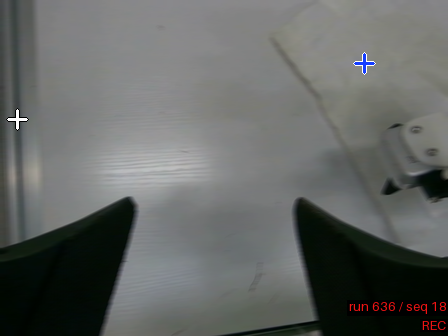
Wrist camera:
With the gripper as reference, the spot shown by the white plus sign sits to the left.
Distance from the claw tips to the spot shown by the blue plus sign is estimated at 38.4cm.
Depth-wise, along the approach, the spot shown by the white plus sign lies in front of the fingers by 18.3cm.
